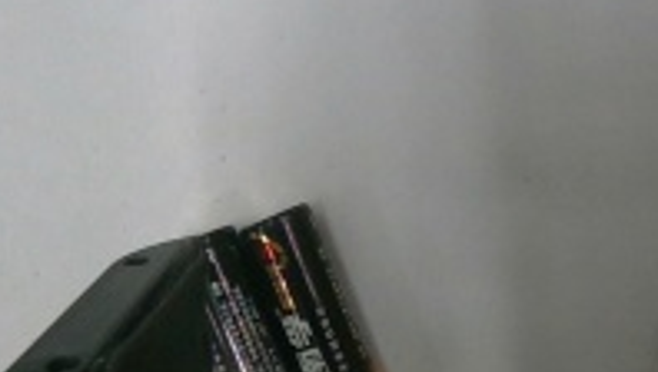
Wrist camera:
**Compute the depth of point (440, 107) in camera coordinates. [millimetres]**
148 millimetres or so.

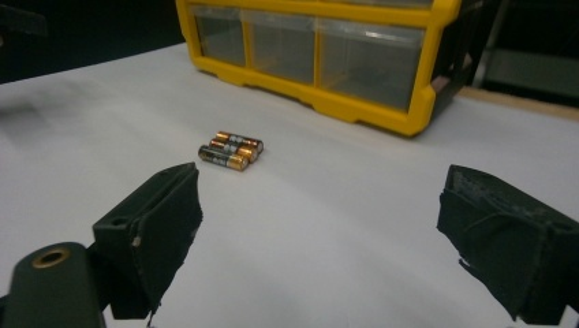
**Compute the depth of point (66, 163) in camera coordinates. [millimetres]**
297 millimetres or so.

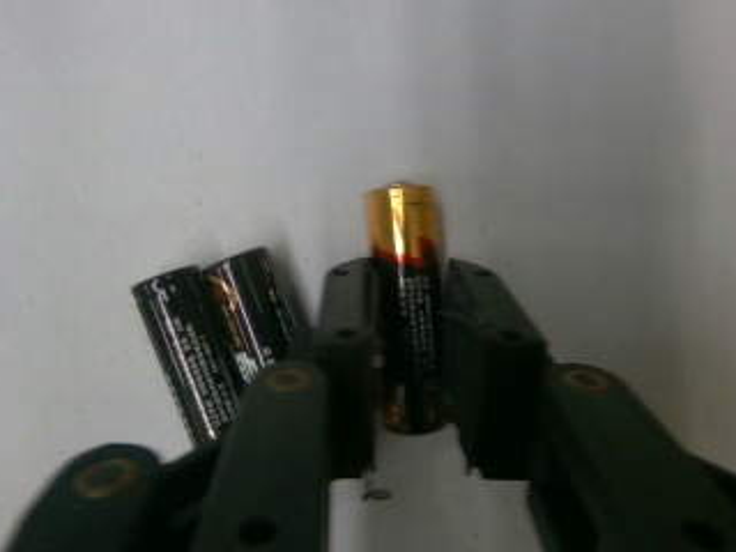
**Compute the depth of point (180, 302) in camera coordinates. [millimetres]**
97 millimetres or so.

